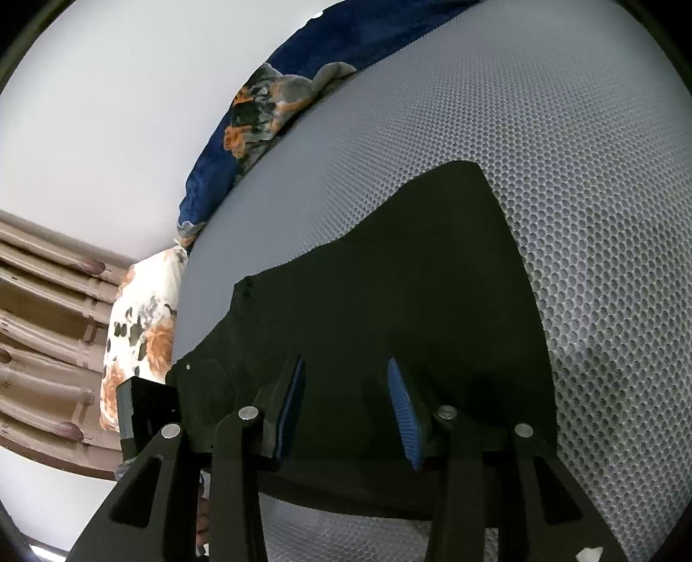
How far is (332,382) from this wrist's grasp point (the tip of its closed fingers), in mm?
63

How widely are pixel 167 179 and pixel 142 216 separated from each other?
0.758 ft

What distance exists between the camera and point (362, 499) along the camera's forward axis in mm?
129

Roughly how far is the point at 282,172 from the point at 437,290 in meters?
0.321

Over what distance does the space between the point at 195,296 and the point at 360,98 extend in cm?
50.3

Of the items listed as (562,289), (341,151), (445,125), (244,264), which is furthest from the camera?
(244,264)

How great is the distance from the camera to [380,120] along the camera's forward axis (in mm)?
242

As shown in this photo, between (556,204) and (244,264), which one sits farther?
(244,264)

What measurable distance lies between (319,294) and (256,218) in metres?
0.234

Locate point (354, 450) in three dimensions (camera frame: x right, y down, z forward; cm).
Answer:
(0.6, 10.2, 15.2)

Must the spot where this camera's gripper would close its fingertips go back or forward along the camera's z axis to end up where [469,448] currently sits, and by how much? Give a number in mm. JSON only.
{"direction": "back", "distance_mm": 70}

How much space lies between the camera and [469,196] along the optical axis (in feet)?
0.487

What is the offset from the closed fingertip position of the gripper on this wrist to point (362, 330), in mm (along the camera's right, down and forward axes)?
(11, -11, 53)

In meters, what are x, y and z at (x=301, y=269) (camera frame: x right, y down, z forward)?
(-0.042, -0.023, 0.250)

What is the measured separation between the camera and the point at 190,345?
485 mm

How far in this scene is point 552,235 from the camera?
111 mm

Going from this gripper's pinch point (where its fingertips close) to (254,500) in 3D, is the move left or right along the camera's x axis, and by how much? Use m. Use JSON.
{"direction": "left", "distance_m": 0.023}

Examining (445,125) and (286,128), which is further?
(286,128)

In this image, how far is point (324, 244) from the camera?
243mm

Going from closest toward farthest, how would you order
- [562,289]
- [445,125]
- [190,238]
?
1. [562,289]
2. [445,125]
3. [190,238]

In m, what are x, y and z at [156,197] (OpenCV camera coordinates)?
(-0.578, -0.296, 0.628)

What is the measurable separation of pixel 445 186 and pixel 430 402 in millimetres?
140

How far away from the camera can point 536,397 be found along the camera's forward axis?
0.316ft

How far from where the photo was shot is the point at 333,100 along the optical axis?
334 millimetres

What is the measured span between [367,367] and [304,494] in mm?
111

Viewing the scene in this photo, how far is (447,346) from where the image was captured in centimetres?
13.7

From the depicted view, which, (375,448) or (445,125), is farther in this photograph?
(445,125)
